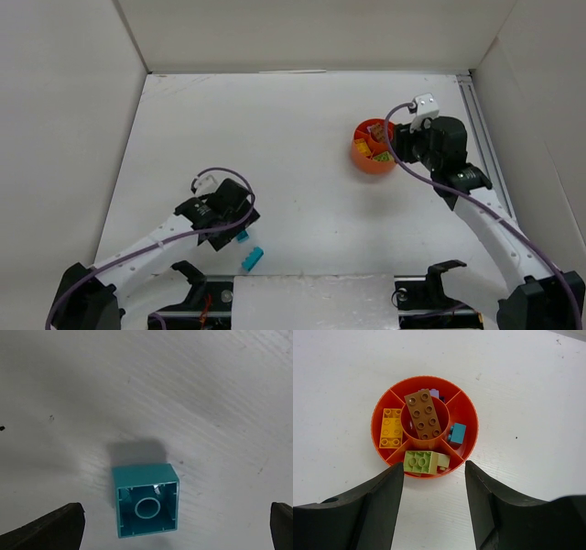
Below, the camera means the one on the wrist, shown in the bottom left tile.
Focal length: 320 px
Q: Left or right: which way must the jaws travel to line up with the square teal plastic brick located at (145, 500)?
[a] left
[b] right
A: a
Q: The square teal plastic brick located at (145, 500) — how far ahead of the fingertips along the approach axis?
[a] 15mm
[b] 25mm
A: a
